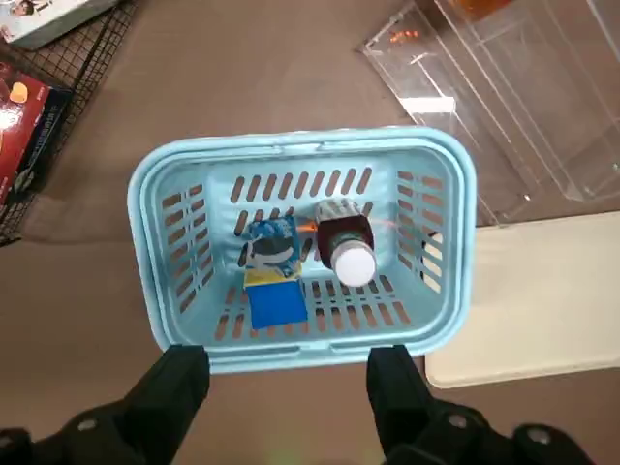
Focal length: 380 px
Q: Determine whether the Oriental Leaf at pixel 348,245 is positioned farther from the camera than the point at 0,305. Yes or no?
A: no
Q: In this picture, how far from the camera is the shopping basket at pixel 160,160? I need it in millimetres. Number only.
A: 327
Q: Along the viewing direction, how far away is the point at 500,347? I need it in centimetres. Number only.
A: 59.9
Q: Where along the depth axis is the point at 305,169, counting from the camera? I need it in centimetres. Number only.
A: 51.0
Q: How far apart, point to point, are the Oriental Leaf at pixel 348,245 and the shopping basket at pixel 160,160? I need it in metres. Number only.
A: 0.182
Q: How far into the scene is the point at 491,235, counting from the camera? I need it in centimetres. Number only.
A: 54.9
